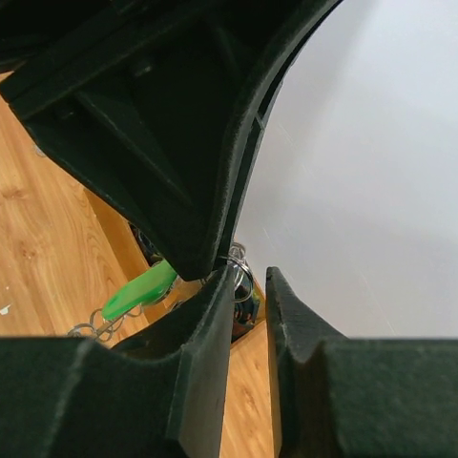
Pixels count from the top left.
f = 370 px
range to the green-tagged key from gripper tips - 43mm
